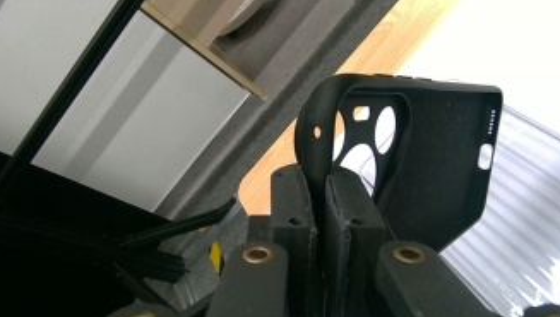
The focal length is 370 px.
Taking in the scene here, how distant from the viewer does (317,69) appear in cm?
144.2

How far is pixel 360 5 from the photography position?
56.06 inches

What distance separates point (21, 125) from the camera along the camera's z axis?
46.48 inches

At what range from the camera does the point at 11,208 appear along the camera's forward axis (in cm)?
104.8

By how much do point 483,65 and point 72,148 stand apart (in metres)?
1.33

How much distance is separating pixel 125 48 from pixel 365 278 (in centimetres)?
130.5

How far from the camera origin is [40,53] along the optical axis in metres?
1.10

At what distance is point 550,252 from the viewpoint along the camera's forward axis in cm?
25.1

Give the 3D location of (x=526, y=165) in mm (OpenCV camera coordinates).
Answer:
(188, 5, 283)

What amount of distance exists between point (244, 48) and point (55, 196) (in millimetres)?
1096

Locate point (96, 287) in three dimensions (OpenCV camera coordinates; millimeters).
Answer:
(-613, 430, 1212)

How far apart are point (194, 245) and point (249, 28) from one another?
109.0 centimetres

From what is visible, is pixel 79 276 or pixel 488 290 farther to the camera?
pixel 79 276

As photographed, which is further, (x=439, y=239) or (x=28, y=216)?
(x=28, y=216)

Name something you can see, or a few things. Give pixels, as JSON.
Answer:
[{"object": "phone case", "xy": [417, 153]}]

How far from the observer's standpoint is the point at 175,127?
1446 millimetres

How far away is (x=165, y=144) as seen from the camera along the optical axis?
146.7cm

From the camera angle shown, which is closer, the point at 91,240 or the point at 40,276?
the point at 40,276
